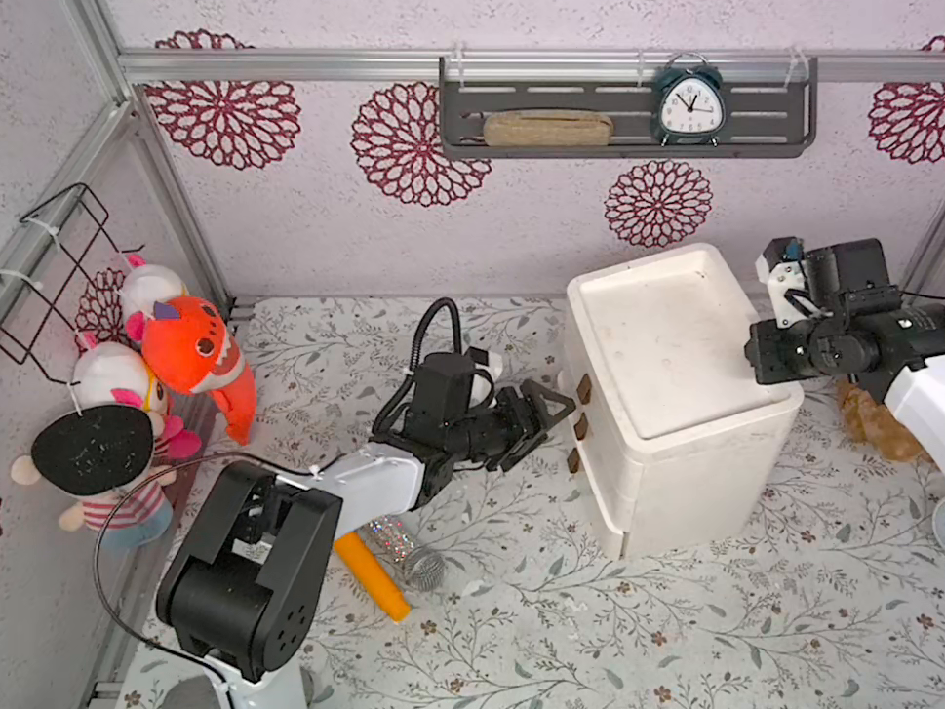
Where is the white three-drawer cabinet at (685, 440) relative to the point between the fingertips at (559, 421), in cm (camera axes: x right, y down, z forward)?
12.6, 0.7, -17.2
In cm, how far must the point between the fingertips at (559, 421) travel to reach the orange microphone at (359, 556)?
30.5
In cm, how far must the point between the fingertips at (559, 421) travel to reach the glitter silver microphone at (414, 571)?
25.6
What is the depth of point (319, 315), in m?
1.22
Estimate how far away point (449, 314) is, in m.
0.85
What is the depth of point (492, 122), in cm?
90.2
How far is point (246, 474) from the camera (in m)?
0.54
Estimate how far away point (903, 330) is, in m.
0.57
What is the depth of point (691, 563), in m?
0.94
